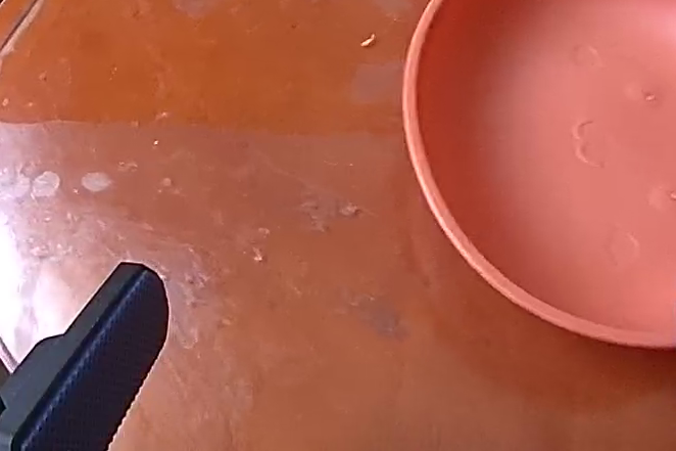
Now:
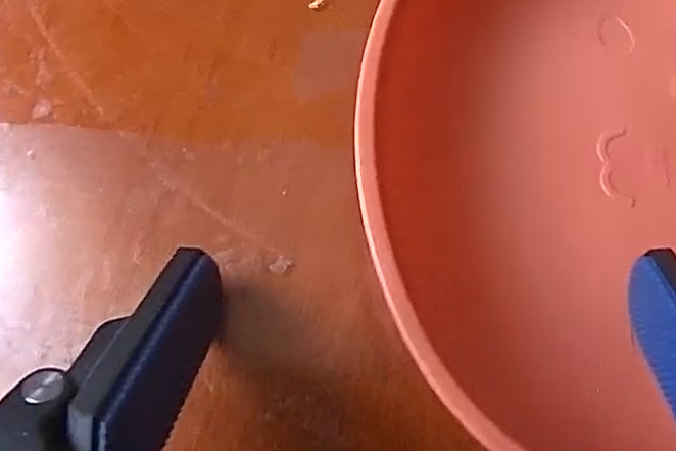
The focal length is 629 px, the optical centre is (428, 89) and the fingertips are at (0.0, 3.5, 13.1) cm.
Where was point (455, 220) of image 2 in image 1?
[471, 171]
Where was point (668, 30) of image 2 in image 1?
[625, 51]
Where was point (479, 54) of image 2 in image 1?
[485, 69]
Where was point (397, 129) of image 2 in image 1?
[429, 120]
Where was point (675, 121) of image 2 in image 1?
[632, 112]
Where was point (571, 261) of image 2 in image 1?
[560, 200]
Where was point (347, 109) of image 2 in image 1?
[392, 110]
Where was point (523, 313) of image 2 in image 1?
[522, 232]
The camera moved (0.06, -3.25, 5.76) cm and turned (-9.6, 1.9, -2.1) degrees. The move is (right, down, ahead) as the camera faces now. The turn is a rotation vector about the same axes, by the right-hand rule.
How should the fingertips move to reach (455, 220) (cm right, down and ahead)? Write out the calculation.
Same point in image 1: (471, 171)
Lens distortion: small
With the camera's turn undone = (471, 171) rotated by (9.6, -1.9, 2.1) degrees = (449, 66)
Parallax in y = 66 − 220 = -154 px
Pixels from centre = 66 − 89 = -23 px
Depth = (focal length × move down − pixels from centre × move ahead) / parallax = (629 × (-3.25) − (-23) × 5.76) / (-154) = (-2044.25 − (-132.48)) / (-154) = -1911.77 / (-154) = 12.4 cm
Right of the camera = (x − centre x) × depth / focal length = (455 − 428) × 12.4 / 629 = 0.5 cm
Down from the camera = (y − centre y) × depth / focal length = (220 − 89) × 12.4 / 629 = 2.6 cm
From the fingertips = (right, down, depth) − fingertips = (0.5, 2.6, 12.4) − (0.0, 3.5, 13.1) = (0.5, -0.9, -0.7) cm
Between the fingers? maybe
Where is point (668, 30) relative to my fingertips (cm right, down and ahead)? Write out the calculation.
Same point in image 1: (625, 51)
Lens distortion: noticeable, but triangulation still works here
With the camera's turn undone = (625, 51) rotated by (9.6, -1.9, 2.1) degrees = (610, -49)
Parallax in y = -49 − 30 = -79 px
Pixels from centre = -49 − 89 = -138 px
Depth = (focal length × move down − pixels from centre × move ahead) / parallax = (629 × (-3.25) − (-138) × 5.76) / (-79) = (-2044.25 − (-794.88)) / (-79) = -1249.37 / (-79) = 15.8 cm
Right of the camera ≈ 6.3 cm
Down from the camera ≈ -1.6 cm
From the fingertips = (right, down, depth) − fingertips = (6.3, -1.6, 15.8) − (0.0, 3.5, 13.1) = (6.3, -5.1, 2.7) cm
Between the fingers? no
